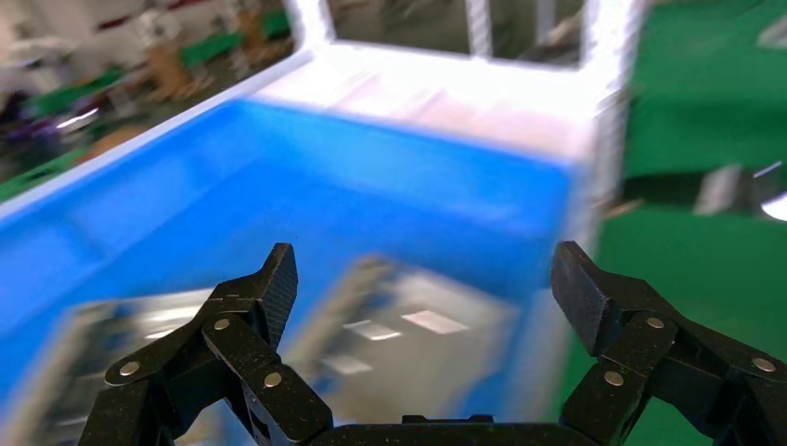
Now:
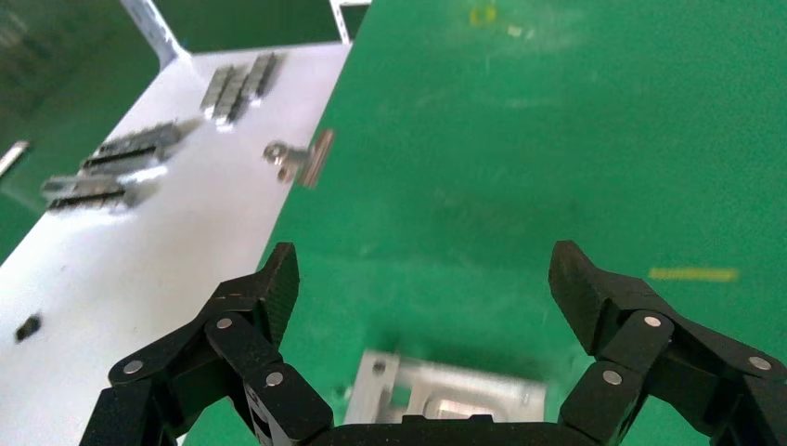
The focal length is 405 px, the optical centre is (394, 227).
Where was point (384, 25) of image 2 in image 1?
hidden
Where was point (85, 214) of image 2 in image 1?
hidden
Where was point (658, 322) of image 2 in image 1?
on the gripper
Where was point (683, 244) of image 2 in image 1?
out of view
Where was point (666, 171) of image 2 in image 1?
out of view
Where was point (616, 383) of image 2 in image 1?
on the gripper
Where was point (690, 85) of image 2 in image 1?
out of view
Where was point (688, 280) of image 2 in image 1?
out of view
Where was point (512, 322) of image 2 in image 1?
out of view
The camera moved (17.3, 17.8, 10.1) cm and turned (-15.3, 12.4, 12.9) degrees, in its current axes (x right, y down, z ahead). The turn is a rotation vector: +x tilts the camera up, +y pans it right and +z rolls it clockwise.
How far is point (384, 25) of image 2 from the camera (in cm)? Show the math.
In image 1: hidden, so can't triangulate
Depth by eye ~ 51.3 cm
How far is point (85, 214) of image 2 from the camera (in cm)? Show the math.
In image 1: hidden, so can't triangulate
Depth by eye ~ 57.0 cm
